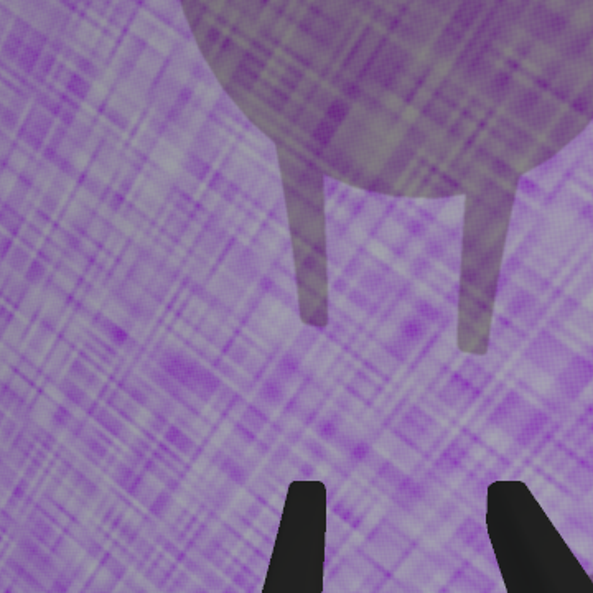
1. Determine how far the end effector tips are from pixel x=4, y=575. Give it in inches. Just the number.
5.6
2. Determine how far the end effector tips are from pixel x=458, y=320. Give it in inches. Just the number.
2.0
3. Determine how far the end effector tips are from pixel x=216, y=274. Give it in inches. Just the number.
3.1
